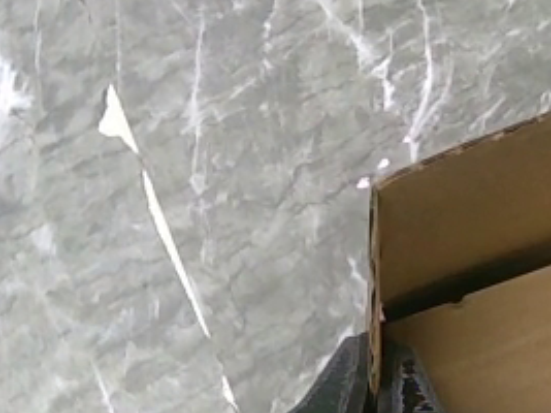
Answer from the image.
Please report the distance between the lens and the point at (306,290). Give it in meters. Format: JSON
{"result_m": 0.272}

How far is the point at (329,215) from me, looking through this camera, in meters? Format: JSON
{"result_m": 0.282}

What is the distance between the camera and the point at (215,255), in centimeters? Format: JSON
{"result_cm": 28.0}

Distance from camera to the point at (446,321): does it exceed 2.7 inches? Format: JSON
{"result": true}

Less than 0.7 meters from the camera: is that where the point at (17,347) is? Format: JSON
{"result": true}

